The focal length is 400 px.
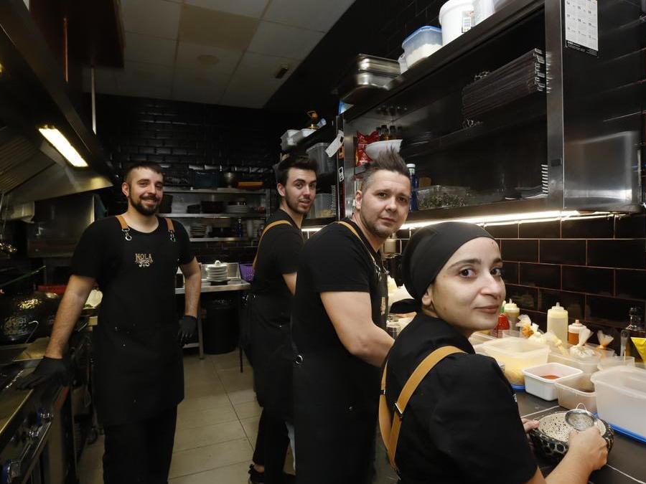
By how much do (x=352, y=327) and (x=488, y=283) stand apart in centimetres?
57

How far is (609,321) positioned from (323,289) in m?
1.35

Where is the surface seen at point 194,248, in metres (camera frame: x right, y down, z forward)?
(-1.87, 0.09, 5.99)

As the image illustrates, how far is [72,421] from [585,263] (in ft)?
9.59

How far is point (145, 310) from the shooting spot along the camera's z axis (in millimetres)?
2178

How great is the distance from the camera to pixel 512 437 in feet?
2.69

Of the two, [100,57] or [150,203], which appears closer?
[150,203]

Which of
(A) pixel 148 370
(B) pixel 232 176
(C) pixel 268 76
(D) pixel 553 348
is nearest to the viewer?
(D) pixel 553 348

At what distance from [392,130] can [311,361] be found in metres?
1.95

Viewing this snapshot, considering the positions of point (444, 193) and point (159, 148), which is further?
point (159, 148)

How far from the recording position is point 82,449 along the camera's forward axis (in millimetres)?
2919

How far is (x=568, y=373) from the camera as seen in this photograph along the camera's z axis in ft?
5.10

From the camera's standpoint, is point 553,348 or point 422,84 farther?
point 422,84

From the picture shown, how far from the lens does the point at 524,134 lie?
2183 mm

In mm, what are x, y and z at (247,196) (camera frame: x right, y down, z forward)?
(-1190, -716, 6416)

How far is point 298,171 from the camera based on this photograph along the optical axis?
2.60m

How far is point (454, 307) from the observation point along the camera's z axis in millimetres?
991

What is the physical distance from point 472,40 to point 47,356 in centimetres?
242

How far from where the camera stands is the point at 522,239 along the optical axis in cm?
224

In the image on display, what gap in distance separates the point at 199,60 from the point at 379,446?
4485 mm

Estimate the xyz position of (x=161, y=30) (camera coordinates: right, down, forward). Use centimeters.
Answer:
(-154, -203, 392)

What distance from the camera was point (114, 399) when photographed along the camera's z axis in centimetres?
206

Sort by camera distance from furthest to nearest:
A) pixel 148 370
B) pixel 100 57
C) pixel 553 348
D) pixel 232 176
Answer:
pixel 232 176, pixel 100 57, pixel 148 370, pixel 553 348
